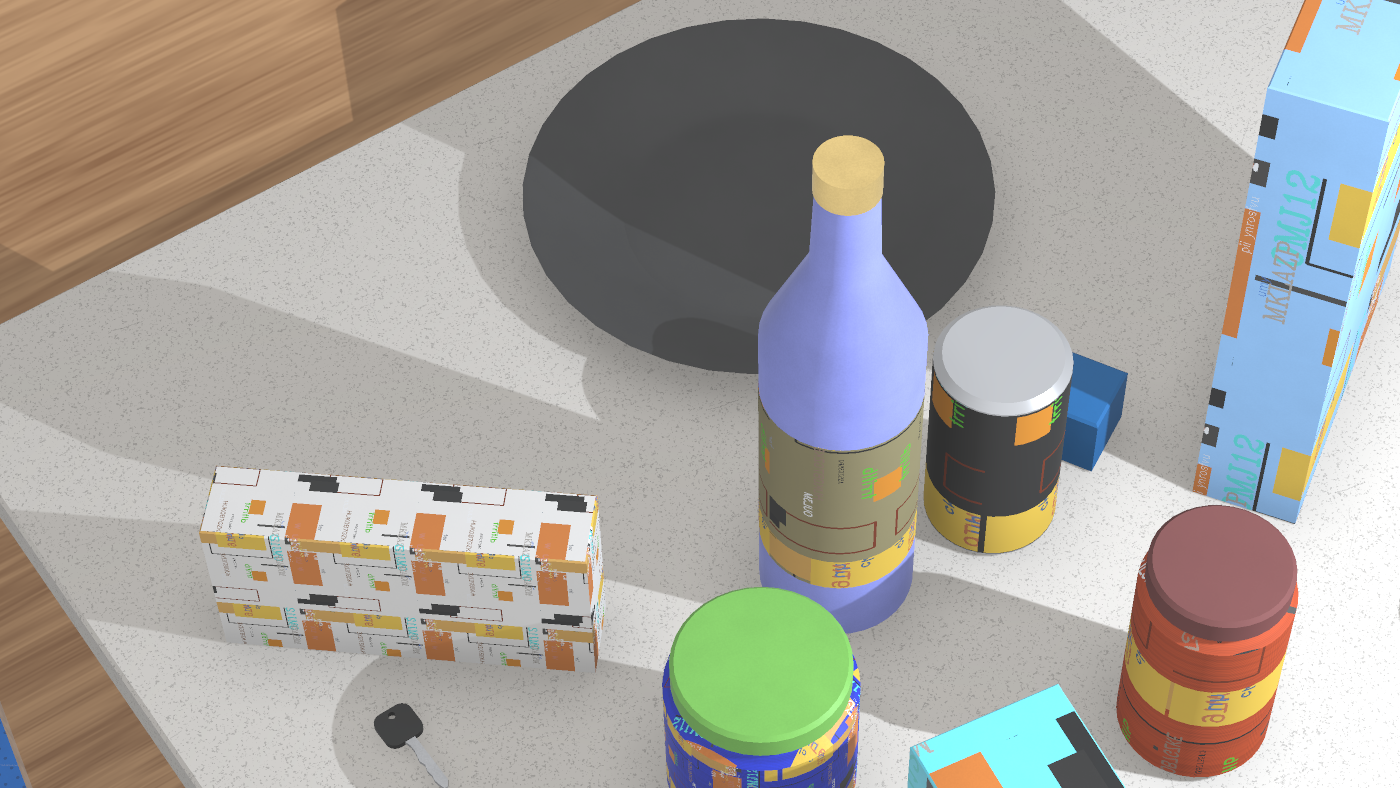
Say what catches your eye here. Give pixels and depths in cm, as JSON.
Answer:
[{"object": "key", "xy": [407, 735], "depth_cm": 146.7}, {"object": "can", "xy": [996, 428], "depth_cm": 144.2}]

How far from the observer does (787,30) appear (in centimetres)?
172.1

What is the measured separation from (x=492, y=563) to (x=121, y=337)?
0.31 m

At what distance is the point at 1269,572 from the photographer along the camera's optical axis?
1.36m

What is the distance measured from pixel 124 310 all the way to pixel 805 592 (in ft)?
1.35

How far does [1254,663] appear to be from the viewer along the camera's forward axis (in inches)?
53.93

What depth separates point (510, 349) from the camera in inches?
63.52

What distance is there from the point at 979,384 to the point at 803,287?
0.453 ft

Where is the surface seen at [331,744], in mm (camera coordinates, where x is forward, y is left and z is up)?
(1469, 176, -167)

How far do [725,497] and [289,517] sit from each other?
23.6cm

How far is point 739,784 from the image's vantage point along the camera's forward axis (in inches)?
54.17

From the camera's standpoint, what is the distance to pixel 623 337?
1587 millimetres

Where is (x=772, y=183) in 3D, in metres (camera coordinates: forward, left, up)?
(1.676, -0.039, 0.114)

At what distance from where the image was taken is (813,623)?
138.7 cm

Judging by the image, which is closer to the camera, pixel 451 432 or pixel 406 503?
pixel 406 503

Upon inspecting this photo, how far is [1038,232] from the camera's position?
65.20 inches

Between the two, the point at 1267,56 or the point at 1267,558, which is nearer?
the point at 1267,558

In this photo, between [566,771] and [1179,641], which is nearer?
[1179,641]
